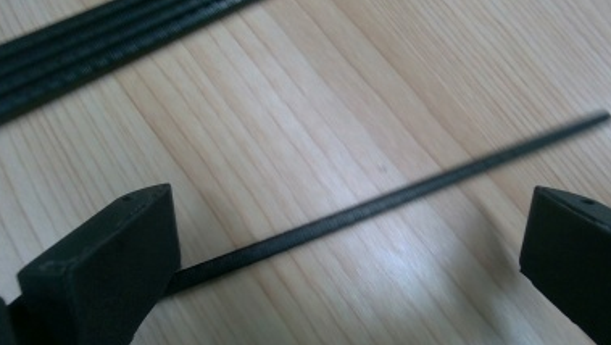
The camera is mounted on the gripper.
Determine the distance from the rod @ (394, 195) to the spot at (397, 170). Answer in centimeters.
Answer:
Approx. 0.8 cm
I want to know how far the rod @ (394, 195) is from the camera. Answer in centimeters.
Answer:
Approx. 10.2 cm
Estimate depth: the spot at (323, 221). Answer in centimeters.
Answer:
Approx. 9.9 cm
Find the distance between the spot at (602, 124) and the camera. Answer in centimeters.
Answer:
Approx. 11.2 cm
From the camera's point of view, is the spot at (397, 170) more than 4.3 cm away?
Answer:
Yes
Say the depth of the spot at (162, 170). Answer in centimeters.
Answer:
Approx. 10.3 cm
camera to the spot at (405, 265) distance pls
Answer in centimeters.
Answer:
Approx. 9.6 cm
